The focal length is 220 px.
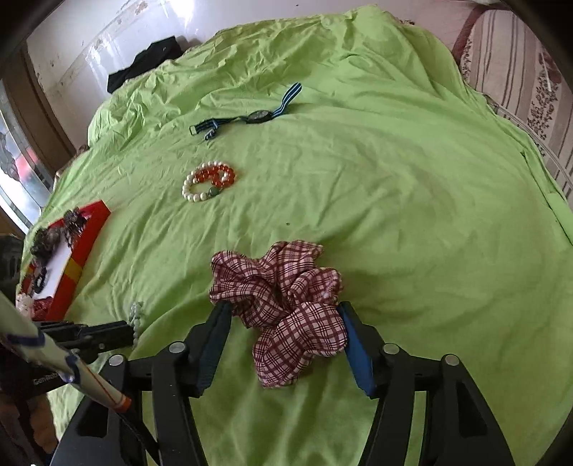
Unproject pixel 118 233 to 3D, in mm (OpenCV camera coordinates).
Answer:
(-219, -18, 232)

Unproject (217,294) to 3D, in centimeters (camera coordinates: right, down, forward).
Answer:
(-3.9, 2.8, 12.3)

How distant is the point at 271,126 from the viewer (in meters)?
0.30

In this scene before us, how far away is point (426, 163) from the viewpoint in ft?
0.61

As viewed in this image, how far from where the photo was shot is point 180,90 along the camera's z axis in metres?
0.39

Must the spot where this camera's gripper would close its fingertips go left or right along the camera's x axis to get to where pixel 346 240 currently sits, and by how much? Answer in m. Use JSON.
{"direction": "right", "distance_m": 0.046}

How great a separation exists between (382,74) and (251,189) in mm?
294

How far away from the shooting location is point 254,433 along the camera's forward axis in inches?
3.67

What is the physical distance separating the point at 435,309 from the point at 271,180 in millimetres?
190

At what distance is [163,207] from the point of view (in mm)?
240

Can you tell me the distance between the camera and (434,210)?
152 millimetres

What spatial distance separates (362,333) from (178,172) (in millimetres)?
303

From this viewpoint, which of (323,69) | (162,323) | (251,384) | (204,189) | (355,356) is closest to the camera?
(355,356)

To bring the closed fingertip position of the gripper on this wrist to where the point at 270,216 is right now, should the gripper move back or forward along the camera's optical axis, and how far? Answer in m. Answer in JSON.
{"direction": "forward", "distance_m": 0.063}

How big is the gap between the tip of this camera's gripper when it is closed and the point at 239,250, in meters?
0.07

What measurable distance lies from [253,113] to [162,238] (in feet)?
0.93

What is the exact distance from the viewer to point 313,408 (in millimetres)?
98

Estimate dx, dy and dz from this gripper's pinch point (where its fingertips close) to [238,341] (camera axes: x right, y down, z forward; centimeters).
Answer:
(-3.0, 2.6, 0.5)

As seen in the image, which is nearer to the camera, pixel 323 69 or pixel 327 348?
pixel 327 348

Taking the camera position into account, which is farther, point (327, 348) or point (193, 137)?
point (193, 137)

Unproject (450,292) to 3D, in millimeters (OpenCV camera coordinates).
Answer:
(114, 31, 115)

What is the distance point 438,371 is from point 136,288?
23.6 centimetres

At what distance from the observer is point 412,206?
0.522 ft

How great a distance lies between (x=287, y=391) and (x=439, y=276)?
0.409ft

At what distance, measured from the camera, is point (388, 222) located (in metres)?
0.15

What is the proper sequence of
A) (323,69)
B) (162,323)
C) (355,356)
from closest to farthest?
(355,356)
(162,323)
(323,69)
